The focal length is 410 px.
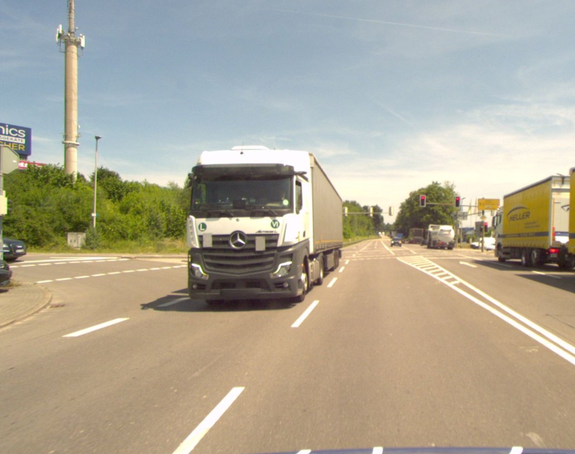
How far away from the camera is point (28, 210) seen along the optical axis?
34.0m

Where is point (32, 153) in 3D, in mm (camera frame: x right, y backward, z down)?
(-27434, -54169, -8103)

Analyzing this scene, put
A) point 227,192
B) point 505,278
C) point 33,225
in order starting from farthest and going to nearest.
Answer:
point 33,225, point 505,278, point 227,192

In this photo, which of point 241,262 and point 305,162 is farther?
point 305,162

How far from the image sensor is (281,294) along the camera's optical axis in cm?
913

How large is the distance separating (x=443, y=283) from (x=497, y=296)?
316 centimetres

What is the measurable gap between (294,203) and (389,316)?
3300 millimetres

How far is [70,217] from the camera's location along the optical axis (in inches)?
1421

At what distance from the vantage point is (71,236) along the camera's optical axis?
114 ft

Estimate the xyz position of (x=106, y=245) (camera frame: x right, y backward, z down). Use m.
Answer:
(-13.45, -35.96, 1.50)

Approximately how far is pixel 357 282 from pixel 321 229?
3.03 metres

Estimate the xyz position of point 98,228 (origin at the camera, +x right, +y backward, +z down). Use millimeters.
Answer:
(-14179, -36537, 208)

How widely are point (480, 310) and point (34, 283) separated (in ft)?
52.1

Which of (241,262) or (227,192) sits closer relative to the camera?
(241,262)

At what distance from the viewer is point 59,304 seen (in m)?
12.8

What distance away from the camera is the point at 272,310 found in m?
10.1

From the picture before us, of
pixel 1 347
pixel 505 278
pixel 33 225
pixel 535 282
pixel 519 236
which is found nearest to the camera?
pixel 1 347

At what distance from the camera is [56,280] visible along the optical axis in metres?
17.9

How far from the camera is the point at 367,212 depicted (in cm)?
5707

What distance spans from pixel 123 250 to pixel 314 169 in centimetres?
2608

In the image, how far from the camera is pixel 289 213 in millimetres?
9322

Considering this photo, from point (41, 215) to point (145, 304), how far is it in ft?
80.8

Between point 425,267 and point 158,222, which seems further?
point 158,222
